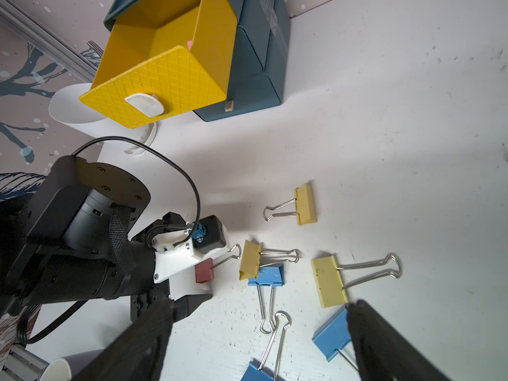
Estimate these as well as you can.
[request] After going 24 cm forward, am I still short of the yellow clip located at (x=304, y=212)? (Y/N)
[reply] N
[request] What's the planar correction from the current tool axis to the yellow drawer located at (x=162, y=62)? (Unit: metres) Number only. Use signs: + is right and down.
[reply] -0.093, -0.097
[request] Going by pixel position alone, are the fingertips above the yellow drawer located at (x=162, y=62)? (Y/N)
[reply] N
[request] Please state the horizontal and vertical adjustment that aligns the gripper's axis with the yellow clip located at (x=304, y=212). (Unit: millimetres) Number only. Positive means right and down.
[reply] 64, 74
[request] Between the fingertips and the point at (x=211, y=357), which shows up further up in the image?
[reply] the fingertips
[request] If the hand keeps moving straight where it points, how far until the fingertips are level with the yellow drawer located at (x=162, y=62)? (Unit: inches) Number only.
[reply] 6.7
